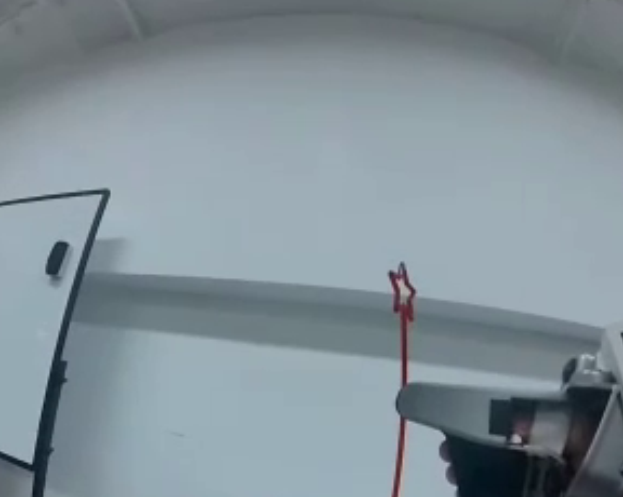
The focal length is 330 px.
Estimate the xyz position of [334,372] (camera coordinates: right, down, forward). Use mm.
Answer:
(81, 385, 984)

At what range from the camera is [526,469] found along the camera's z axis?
0.517 feet

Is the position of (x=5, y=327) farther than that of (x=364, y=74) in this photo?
No

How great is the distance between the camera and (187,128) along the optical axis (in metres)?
1.337

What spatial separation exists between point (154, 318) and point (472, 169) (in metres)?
1.270

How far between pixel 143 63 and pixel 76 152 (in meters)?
0.673

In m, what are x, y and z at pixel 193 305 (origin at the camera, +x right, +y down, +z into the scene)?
(-0.415, 0.191, 1.097)

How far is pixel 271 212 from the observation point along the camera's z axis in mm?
1101

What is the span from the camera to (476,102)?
1.401 meters

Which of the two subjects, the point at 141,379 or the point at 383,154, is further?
the point at 383,154

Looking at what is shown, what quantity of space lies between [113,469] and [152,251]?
2.579ft

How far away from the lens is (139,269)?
1.006 m

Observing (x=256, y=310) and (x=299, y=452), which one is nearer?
(x=299, y=452)

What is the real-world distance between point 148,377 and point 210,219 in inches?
23.33

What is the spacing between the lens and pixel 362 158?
121.7 cm

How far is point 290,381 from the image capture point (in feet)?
3.177

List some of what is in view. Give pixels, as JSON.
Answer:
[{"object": "stick", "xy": [403, 357]}]

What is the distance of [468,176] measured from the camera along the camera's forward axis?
1188mm
